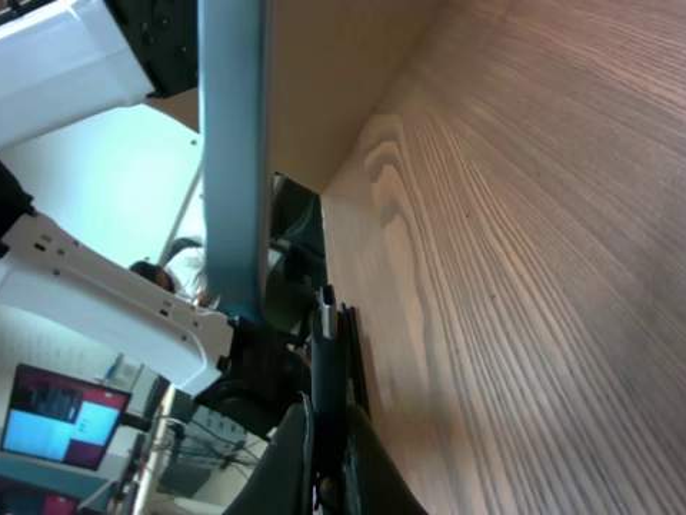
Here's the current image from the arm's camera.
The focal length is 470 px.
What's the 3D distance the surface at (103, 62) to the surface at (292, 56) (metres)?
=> 0.555 metres.
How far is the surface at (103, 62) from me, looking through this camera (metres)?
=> 0.229 metres.
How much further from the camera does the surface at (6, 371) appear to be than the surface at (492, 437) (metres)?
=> 2.483 metres.
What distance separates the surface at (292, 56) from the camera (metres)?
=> 0.736 metres.
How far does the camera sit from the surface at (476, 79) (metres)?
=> 0.527 metres.
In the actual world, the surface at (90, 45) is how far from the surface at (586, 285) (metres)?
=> 0.312 metres.
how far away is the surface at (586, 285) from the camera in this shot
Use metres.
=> 0.295 metres.
